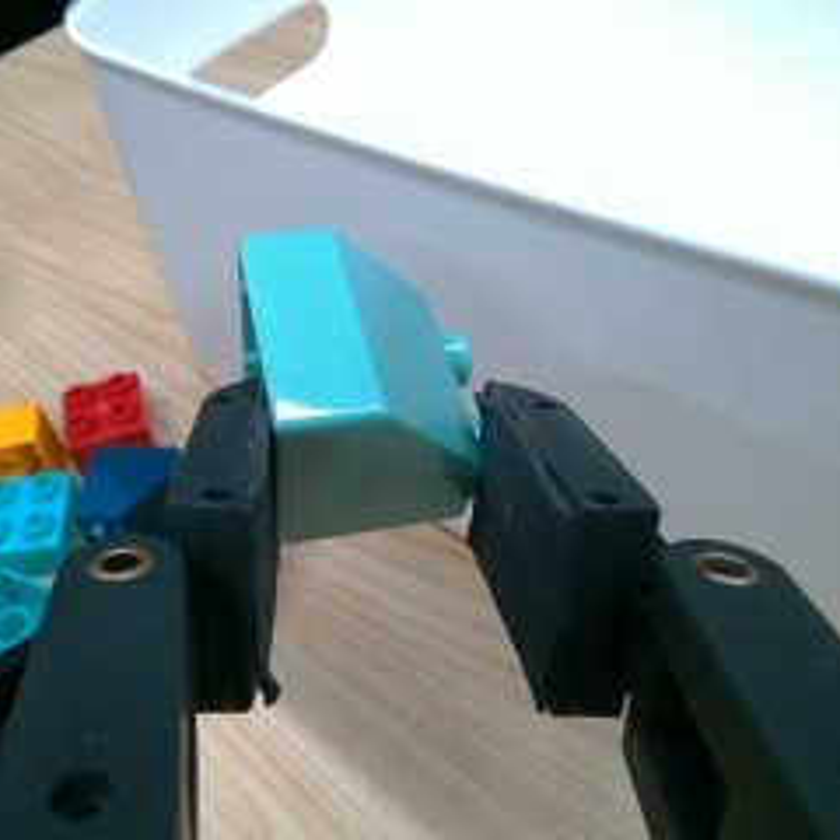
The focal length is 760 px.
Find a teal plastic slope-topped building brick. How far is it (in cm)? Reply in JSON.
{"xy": [358, 397], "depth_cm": 9.4}
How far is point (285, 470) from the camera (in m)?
0.097
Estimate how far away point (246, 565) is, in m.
0.074
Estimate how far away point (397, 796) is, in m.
0.209
